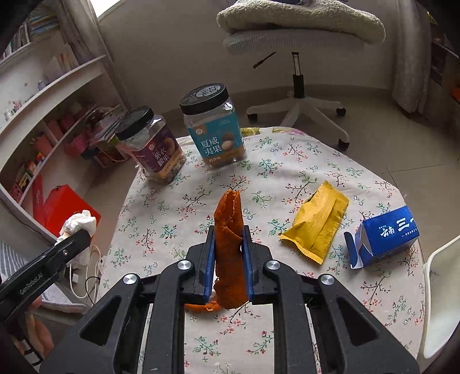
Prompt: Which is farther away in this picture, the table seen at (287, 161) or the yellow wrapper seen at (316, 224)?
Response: The table.

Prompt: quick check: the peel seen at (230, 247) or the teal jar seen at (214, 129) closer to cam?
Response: The peel, I think.

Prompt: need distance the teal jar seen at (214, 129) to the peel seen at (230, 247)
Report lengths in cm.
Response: About 25.1 centimeters.

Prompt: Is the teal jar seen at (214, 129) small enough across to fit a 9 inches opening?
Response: yes

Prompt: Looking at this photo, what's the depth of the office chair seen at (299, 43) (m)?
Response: It's roughly 0.353 meters from the lens.

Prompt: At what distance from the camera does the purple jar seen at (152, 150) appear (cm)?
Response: I'd say 33.1 centimeters.

